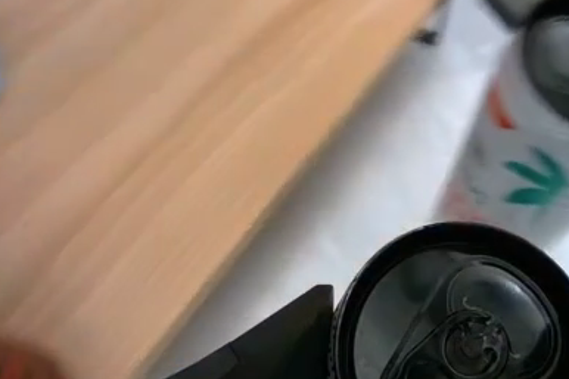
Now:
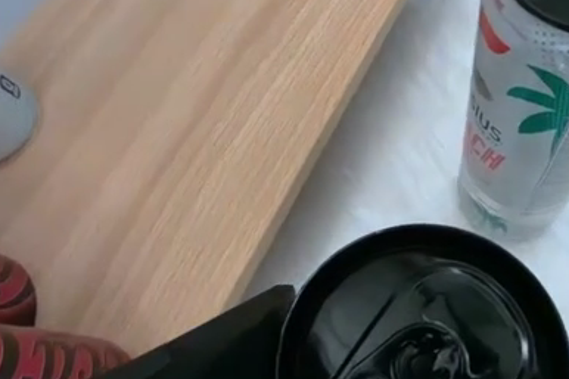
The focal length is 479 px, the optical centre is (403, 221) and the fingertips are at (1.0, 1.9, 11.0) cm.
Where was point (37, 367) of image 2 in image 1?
out of view
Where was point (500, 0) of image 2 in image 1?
[515, 84]
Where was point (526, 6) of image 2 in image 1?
[544, 96]
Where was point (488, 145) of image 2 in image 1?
[471, 205]
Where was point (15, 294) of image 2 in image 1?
out of view
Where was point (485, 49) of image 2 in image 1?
[488, 121]
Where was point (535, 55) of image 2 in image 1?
[539, 138]
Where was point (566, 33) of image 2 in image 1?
out of view
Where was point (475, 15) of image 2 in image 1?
[472, 84]
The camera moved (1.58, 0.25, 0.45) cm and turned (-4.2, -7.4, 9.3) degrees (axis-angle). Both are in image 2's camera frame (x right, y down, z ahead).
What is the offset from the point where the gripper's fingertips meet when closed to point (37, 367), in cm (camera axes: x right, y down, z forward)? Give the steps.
Same point in image 1: out of view, so can't triangulate
Estimated depth ≈ 14.0 cm
Right of the camera ≈ -10.9 cm
Down from the camera ≈ 4.4 cm
Offset = (right, down, depth) − fingertips = (-10.9, 4.4, 14.0) − (1.0, 1.9, 11.0) = (-11.9, 2.5, 3.0) cm
Would closing now pinch that exact spot? no
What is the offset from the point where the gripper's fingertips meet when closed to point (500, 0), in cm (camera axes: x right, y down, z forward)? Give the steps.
Same point in image 1: (515, 84)
Lens distortion: small
Without the rotation = (515, 84) rotated by (4.2, 7.4, -9.3) degrees = (558, 17)
Disparity in x = 558 − 500 = 58 px
Pixels from centre = 558 − 403 = 155 px
Depth = (focal length × move right − pixels from centre × move ahead) / disparity = (479 × 1.58 − 155 × 0.45) / 58 = (756.82 − 69.75) / 58 = 687.07 / 58 = 11.8 cm
Right of the camera = (x − centre x) × depth / focal length = (500 − 403) × 11.8 / 479 = 2.4 cm
Down from the camera = (y − centre y) × depth / focal length = (0 − 221) × 11.8 / 479 = -5.4 cm
Offset = (right, down, depth) − fingertips = (2.4, -5.4, 11.8) − (1.0, 1.9, 11.0) = (1.4, -7.3, 0.8) cm
Would closing now pinch that exact spot? no
